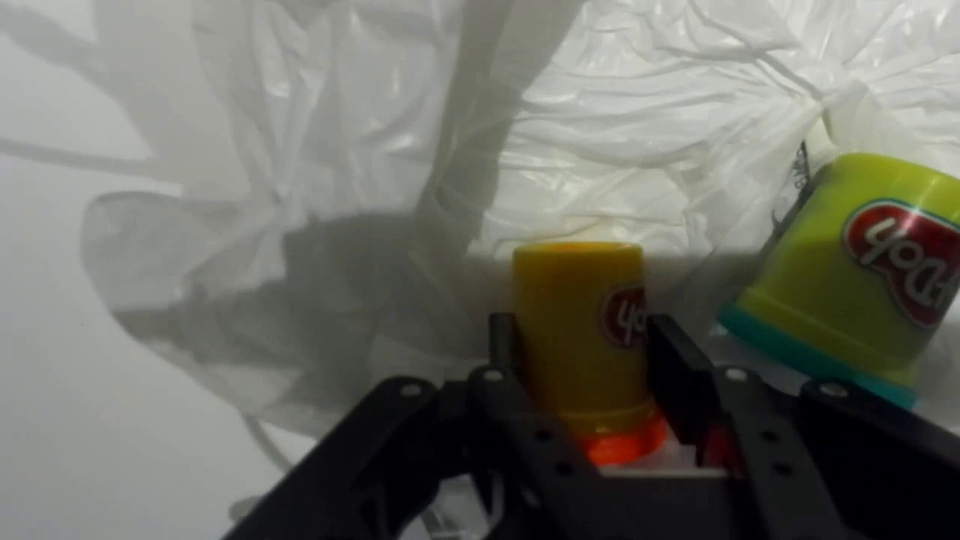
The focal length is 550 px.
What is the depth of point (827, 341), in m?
0.14
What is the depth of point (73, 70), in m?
0.21
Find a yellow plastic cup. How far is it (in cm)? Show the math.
Position in the image: (581, 338)
Edges: (525, 361), (644, 345)
Size in pixels = sqrt((644 - 525)^2 + (361 - 345)^2) = 120 px
Real size: about 3.2 cm
Distance = focal length * real size / size in pixels = 550 * 3.2 / 120 = 14.7 cm
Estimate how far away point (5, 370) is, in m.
0.25
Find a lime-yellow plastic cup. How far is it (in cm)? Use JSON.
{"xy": [862, 263], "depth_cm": 13.7}
